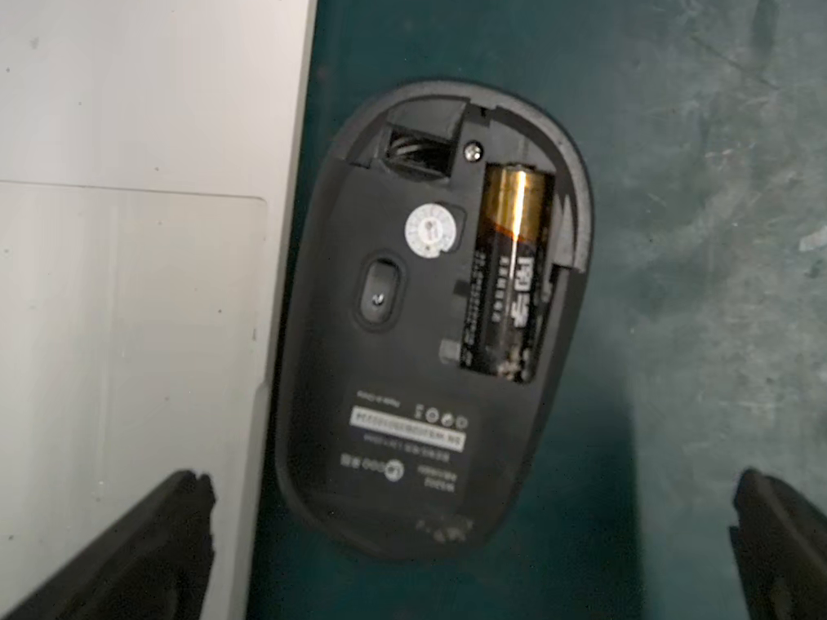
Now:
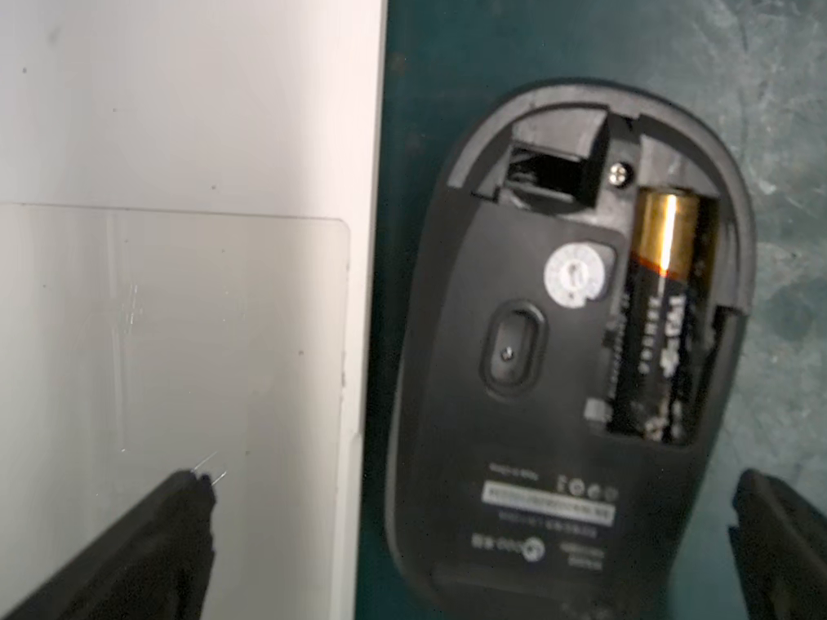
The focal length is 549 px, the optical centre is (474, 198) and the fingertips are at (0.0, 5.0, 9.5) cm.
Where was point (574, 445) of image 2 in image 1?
[429, 378]
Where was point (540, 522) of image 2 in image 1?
[400, 445]
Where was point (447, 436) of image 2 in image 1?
[319, 365]
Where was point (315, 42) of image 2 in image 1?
[250, 52]
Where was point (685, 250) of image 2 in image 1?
[532, 218]
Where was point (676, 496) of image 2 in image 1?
[521, 428]
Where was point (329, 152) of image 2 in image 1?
[255, 142]
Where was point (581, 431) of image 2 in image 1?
[436, 366]
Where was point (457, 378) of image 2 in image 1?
[329, 315]
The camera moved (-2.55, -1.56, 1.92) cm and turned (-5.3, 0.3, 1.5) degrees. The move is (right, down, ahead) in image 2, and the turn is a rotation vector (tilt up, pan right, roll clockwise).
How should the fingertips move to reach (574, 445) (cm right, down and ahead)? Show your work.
Same point in image 1: (429, 378)
Lens distortion: small
Without the rotation = (429, 378) rotated by (5.3, -0.3, -1.5) degrees = (431, 324)
Parallax in x = 431 − 574 = -143 px
Pixels from centre = 431 − 474 = -43 px
Depth = (focal length × move right − pixels from centre × move ahead) ÷ parallax = (549 × (-2.55) − (-43) × 1.92) ÷ (-143) = (-1399.95 − (-82.56)) ÷ (-143) = -1317.39 ÷ (-143) = 9.2 cm
Right of the camera ≈ 1.7 cm
Down from the camera ≈ 3.9 cm
Offset = (right, down, depth) − fingertips = (1.7, 3.9, 9.2) − (0.0, 5.0, 9.5) = (1.7, -1.1, -0.3) cm
Between the fingers? maybe
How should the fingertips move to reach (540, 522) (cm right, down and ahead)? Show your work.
Same point in image 1: (400, 445)
Lens distortion: small
Without the rotation = (400, 445) rotated by (5.3, -0.3, -1.5) degrees = (405, 388)
Parallax in x = 405 − 540 = -135 px
Pixels from centre = 405 − 474 = -69 px
Depth = (focal length × move right − pixels from centre × move ahead) ÷ parallax = (549 × (-2.55) − (-69) × 1.92) ÷ (-135) = (-1399.95 − (-132.48)) ÷ (-135) = -1267.47 ÷ (-135) = 9.4 cm
Right of the camera ≈ 1.1 cm
Down from the camera ≈ 5.2 cm
Offset = (right, down, depth) − fingertips = (1.1, 5.2, 9.4) − (0.0, 5.0, 9.5) = (1.1, 0.2, -0.1) cm
Between the fingers? yes
